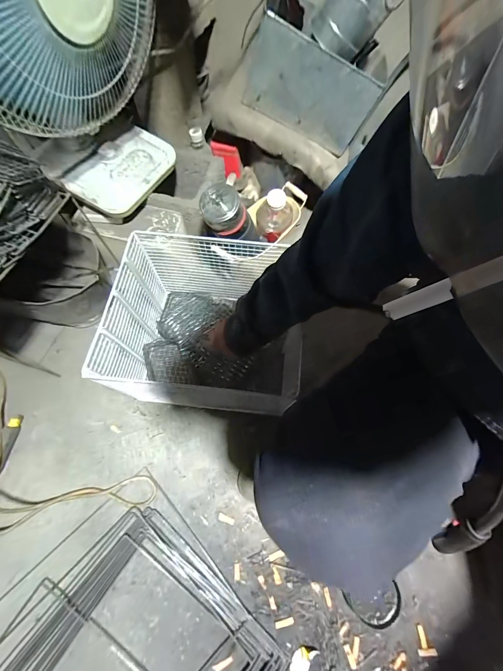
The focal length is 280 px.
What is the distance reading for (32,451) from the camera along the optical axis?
625 millimetres

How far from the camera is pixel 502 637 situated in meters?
0.522

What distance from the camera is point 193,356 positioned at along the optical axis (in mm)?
686

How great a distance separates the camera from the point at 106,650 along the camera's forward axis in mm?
495

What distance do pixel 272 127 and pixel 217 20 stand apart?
0.257 m

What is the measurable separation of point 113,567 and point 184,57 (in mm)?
1096

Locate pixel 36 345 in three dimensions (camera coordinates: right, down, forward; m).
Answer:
(-0.526, 0.024, 0.678)

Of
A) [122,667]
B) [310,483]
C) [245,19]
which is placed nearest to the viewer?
[310,483]

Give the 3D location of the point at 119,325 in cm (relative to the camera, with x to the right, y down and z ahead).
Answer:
(-25.5, -1.9, 53.3)

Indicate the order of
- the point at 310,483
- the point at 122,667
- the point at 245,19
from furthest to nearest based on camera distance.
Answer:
1. the point at 245,19
2. the point at 122,667
3. the point at 310,483

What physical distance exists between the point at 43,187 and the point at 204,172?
1.296 feet

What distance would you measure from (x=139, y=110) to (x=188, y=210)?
299mm

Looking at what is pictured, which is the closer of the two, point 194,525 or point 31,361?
point 194,525

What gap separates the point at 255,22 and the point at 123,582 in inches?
50.66

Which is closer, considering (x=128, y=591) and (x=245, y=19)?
(x=128, y=591)

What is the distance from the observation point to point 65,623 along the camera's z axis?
0.504 meters

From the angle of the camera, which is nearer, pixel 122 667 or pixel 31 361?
pixel 122 667

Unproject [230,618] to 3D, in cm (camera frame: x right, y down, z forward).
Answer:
(-3.9, 52.8, 51.5)

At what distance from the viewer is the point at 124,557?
21.50 inches

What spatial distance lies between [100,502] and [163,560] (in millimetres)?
176

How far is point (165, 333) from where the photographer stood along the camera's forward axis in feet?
2.359

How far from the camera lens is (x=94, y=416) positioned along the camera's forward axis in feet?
2.148

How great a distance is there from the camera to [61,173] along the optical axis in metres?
0.600
